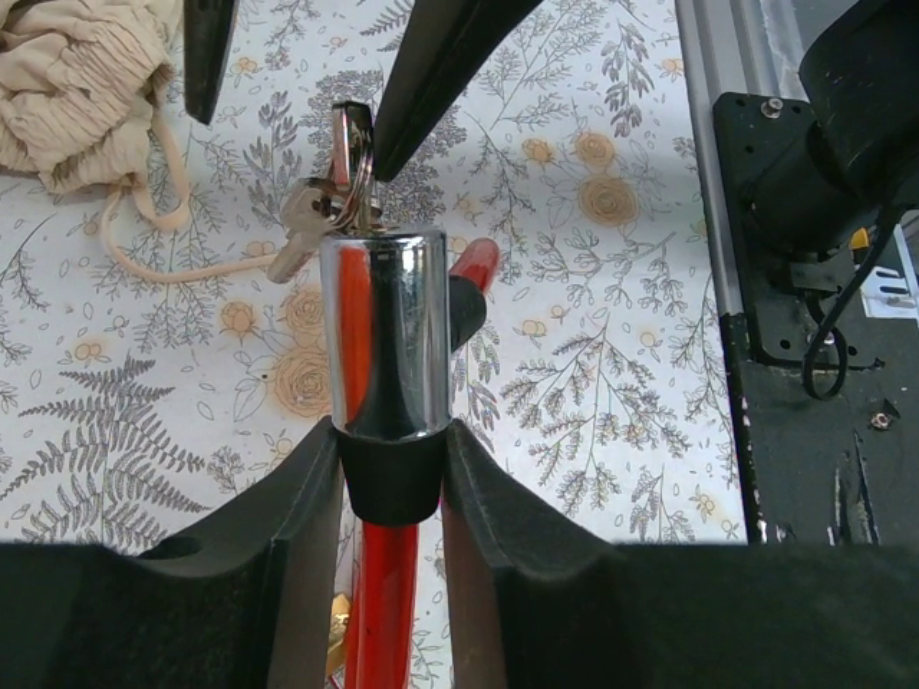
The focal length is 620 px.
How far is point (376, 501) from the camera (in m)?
0.126
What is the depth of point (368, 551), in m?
0.134
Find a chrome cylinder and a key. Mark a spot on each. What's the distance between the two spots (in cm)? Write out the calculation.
Chrome cylinder: at (381, 269), depth ≈ 10.9 cm
Key: at (309, 201), depth ≈ 12.0 cm
Difference in the image plane ≈ 2.0 cm
Depth difference = 12.0 - 10.9 = 1.1 cm
Total distance = √(difference in the image plane² + depth difference²) = √(2.0² + 1.1²) = 2.3 cm
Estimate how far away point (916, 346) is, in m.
0.366
